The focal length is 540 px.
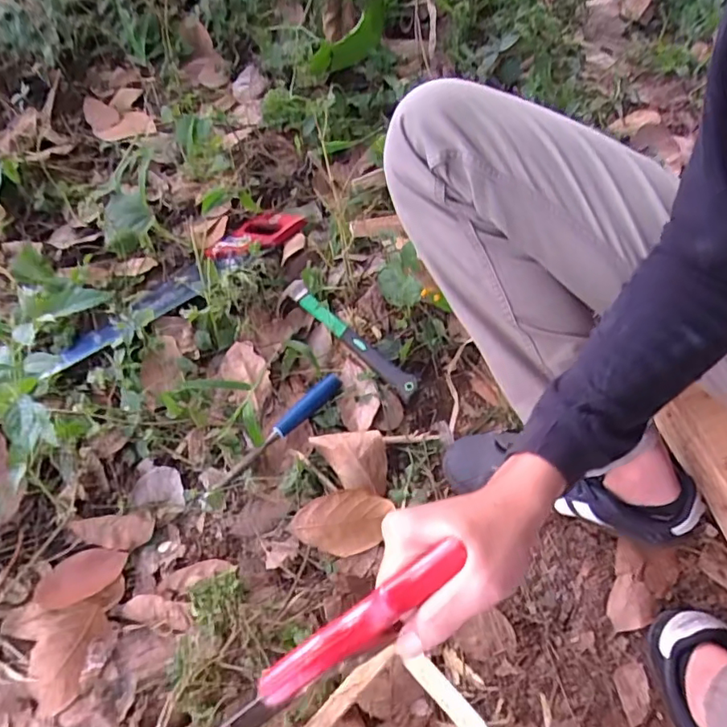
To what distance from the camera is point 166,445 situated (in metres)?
0.706

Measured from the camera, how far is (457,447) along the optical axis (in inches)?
26.64

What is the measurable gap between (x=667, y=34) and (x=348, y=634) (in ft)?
3.865

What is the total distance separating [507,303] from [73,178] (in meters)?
0.845

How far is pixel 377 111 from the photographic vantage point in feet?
3.071

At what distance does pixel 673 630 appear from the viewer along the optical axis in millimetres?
515

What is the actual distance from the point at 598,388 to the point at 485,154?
8.61 inches

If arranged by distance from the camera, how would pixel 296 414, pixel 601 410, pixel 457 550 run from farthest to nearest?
pixel 296 414, pixel 601 410, pixel 457 550

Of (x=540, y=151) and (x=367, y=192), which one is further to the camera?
(x=367, y=192)

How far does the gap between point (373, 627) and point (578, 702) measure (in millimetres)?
391

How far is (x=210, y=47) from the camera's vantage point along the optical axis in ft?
3.610

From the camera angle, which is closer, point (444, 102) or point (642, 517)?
point (444, 102)

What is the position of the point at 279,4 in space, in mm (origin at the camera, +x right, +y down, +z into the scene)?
(-154, -664, 1015)

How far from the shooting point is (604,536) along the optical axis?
626mm

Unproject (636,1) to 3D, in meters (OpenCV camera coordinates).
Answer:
(0.523, -0.693, 1.029)

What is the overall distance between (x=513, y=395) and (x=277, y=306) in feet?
1.263

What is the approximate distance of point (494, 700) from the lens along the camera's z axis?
1.821 feet

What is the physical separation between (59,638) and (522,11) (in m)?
1.131

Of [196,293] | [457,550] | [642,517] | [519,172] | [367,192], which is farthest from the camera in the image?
[367,192]

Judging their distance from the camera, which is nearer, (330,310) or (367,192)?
(330,310)

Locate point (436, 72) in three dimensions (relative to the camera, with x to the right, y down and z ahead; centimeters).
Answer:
(11.8, -46.9, 87.7)

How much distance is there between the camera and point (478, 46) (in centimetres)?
92.9

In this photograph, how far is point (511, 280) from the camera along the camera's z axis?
0.496 meters
